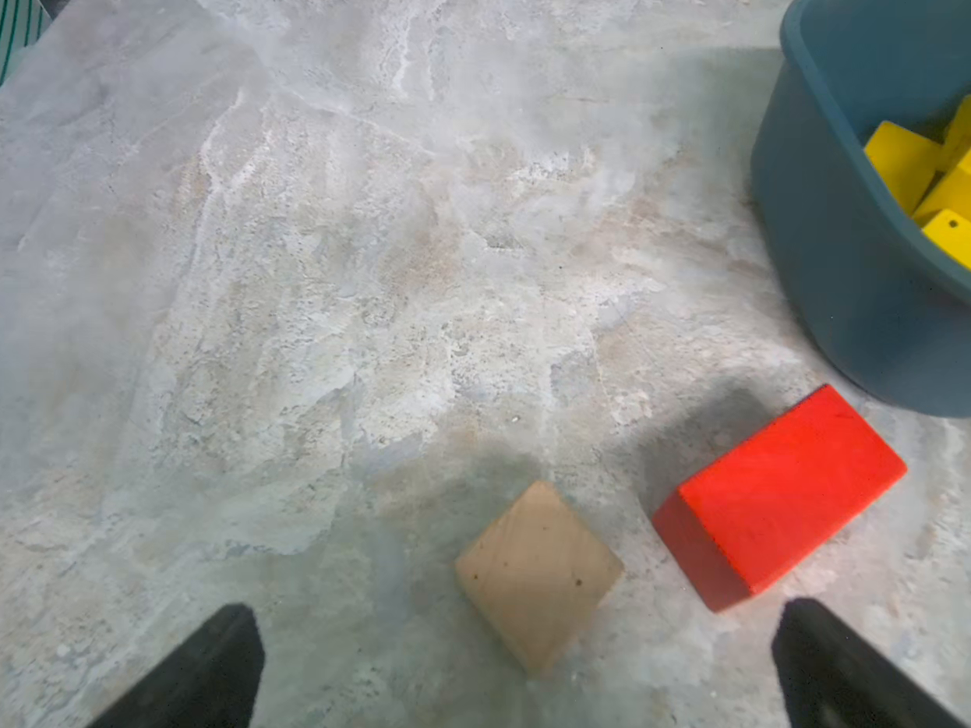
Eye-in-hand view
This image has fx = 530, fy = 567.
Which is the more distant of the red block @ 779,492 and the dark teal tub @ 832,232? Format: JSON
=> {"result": "dark teal tub"}
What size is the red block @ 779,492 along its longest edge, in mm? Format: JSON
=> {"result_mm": 61}
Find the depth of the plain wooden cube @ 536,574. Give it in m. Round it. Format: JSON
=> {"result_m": 0.12}
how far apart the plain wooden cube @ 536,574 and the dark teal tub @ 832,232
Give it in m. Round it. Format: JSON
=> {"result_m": 0.13}
